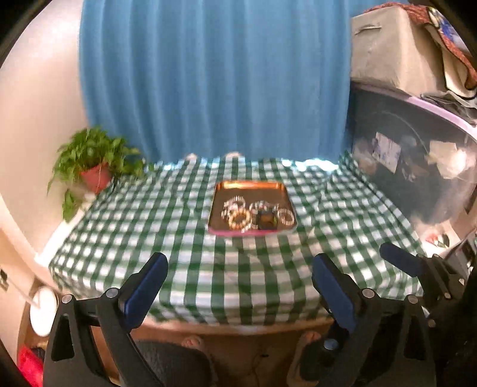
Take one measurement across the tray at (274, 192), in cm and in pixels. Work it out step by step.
Actual span ≈ 26.3 cm
Edges: (211, 208), (294, 208)
Span in pixels = 294 − 211 = 83 px
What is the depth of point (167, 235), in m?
0.488
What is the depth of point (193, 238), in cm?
47.4
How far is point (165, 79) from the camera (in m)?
0.585
